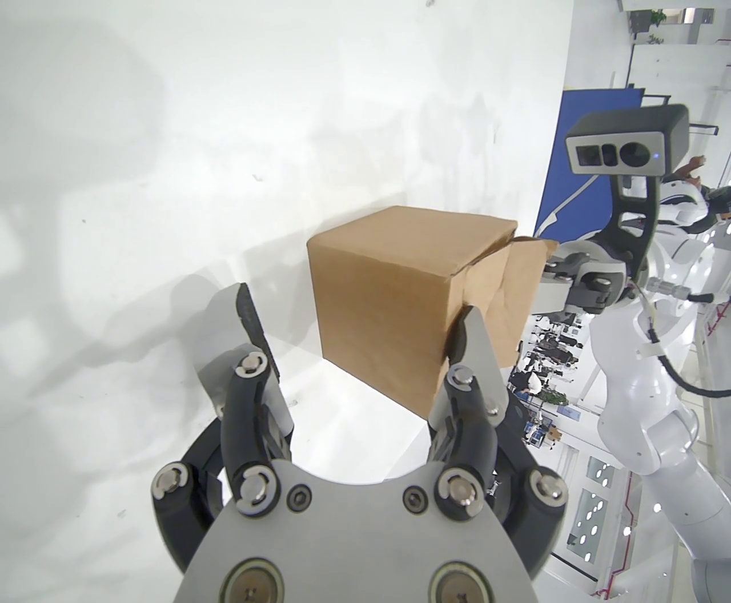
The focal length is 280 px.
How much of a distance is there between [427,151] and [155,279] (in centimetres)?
19.2

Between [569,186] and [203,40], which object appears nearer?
[203,40]

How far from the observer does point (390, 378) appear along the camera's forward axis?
0.143m

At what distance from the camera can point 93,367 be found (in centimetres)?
9.0

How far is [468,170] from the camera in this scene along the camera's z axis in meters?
0.256

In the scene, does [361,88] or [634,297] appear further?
[634,297]

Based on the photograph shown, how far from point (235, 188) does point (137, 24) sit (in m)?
0.054

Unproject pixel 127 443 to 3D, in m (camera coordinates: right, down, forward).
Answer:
(-0.093, 0.055, 0.106)

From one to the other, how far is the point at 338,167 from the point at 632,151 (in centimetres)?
18.4

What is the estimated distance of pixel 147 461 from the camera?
114 mm

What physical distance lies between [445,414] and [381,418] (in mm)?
213

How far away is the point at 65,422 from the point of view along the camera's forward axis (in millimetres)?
87

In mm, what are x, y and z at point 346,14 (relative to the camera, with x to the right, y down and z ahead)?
(-4, -135, 116)

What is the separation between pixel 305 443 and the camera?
19.8cm

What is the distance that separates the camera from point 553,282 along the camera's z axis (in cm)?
17.3

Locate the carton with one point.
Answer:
(389,309)

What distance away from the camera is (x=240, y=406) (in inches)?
2.94

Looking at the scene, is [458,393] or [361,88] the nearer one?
[458,393]
